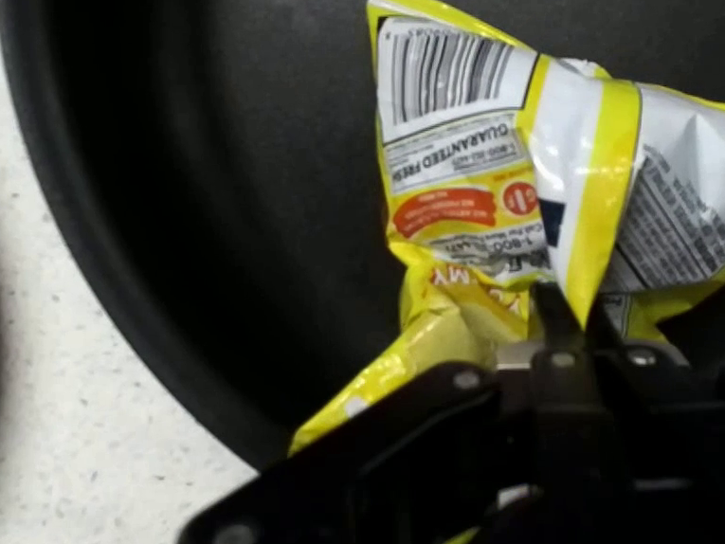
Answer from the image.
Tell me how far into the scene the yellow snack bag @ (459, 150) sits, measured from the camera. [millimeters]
Roughly 160 millimeters.
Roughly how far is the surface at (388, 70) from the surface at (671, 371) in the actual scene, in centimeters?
9.7 centimeters
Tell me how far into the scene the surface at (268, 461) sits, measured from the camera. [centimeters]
Close to 16.6 centimeters.
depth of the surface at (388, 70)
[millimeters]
Its depth is about 167 millimeters.
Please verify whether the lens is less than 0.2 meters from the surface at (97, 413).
No
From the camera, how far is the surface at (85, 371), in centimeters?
Roughly 23.5 centimeters from the viewpoint.
